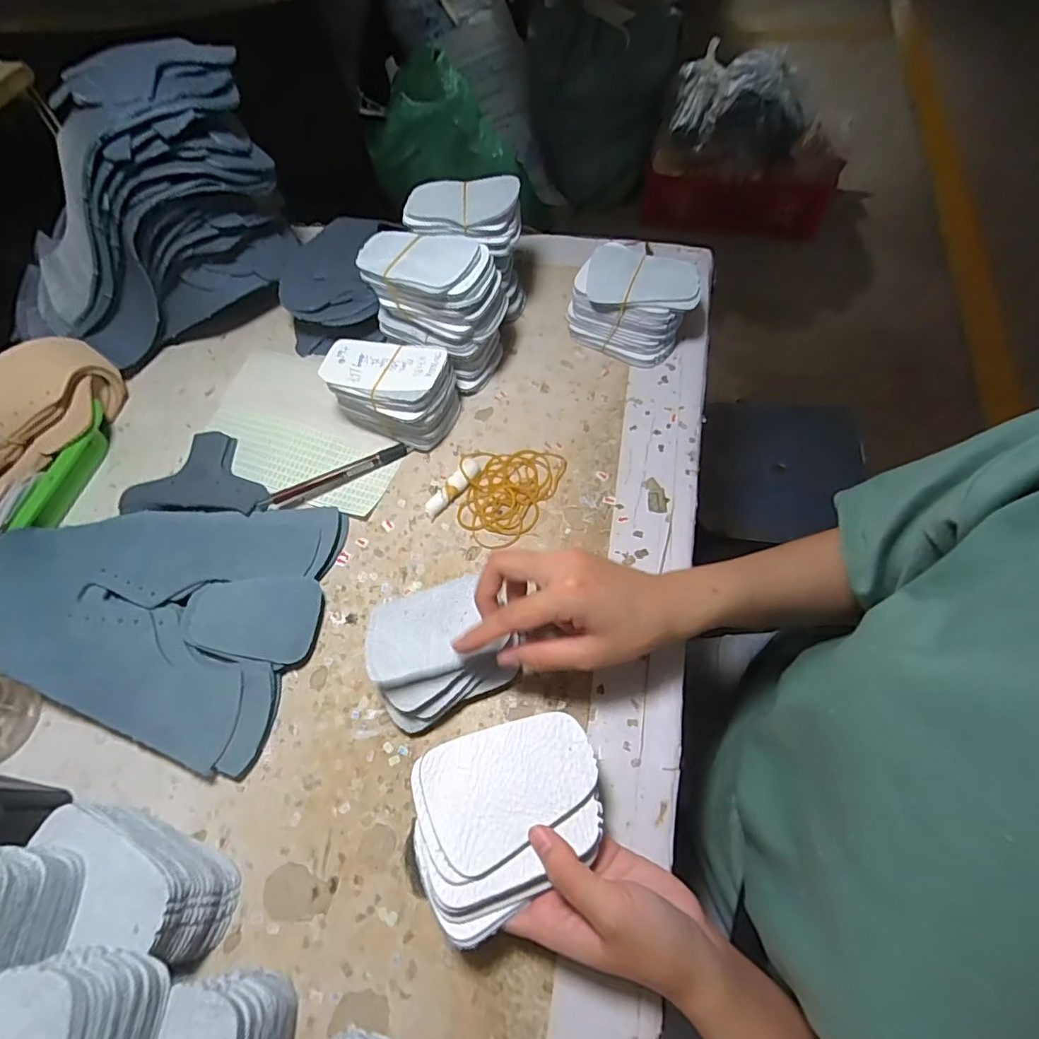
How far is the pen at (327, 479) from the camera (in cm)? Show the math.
Edges: (266, 506), (409, 449)
True size across the view ≈ 13.2 cm
Size in the image = √((409 − 266)² + (506 − 449)²) = 154 px
Focal length ≈ 530 px
Depth = focal length × true size / size in the image = 530 × 13.2 / 154 = 45.4 cm
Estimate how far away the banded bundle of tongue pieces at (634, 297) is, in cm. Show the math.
Edges: (575, 276), (682, 323)
True size across the view ≈ 10.9 cm
Size in the image = √((682 − 575)² + (323 − 276)²) = 117 px
Depth = focal length × true size / size in the image = 530 × 10.9 / 117 = 49.4 cm
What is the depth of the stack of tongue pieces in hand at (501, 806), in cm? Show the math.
Edges: (472, 732), (472, 949)
True size across the view ≈ 12.0 cm
Size in the image = 949 − 732 = 217 px
Depth = focal length × true size / size in the image = 530 × 12.0 / 217 = 29.3 cm
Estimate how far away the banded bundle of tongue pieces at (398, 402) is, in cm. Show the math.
Edges: (319, 376), (455, 376)
True size across the view ≈ 12.0 cm
Size in the image = 455 − 319 = 136 px
Depth = focal length × true size / size in the image = 530 × 12.0 / 136 = 46.8 cm
